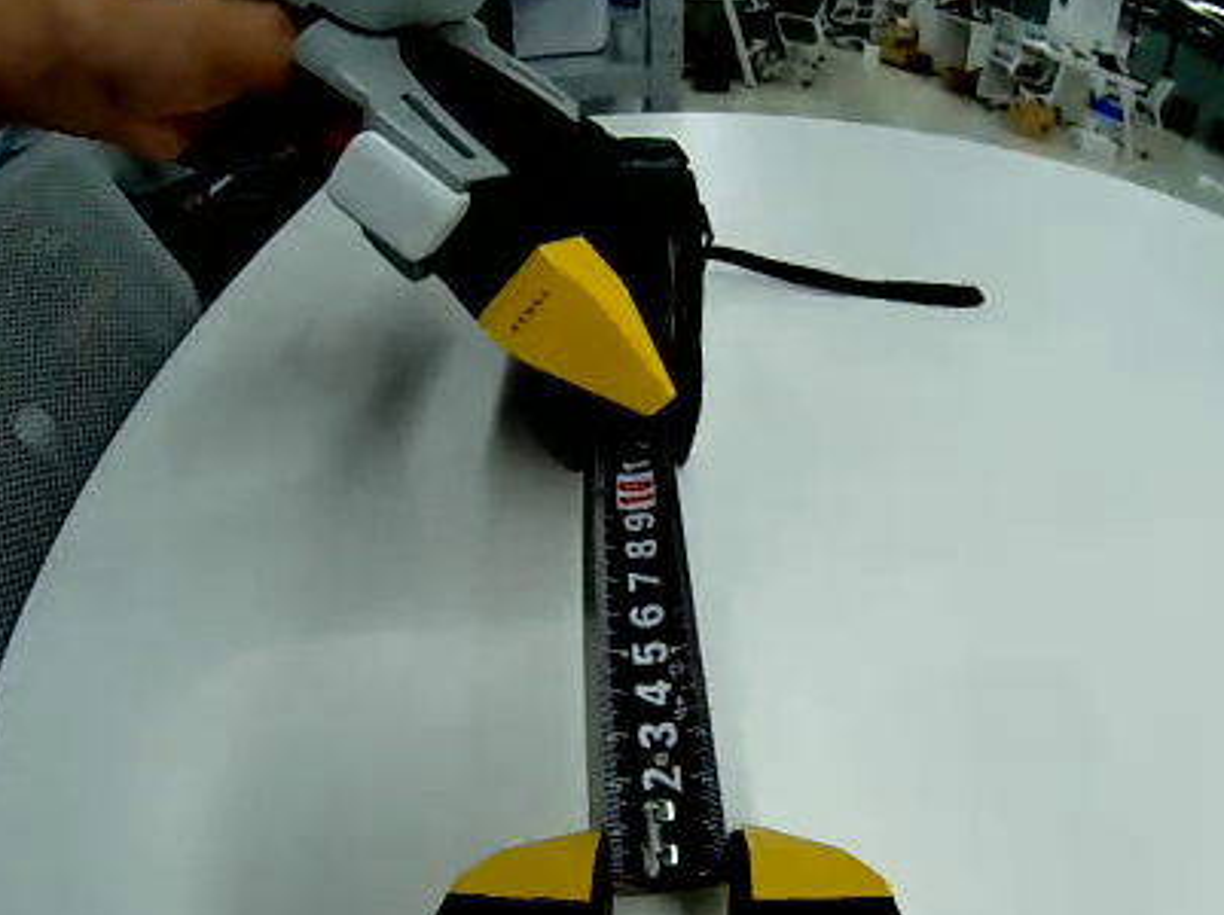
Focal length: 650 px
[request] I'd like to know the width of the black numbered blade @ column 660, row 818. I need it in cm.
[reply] 2.3 cm
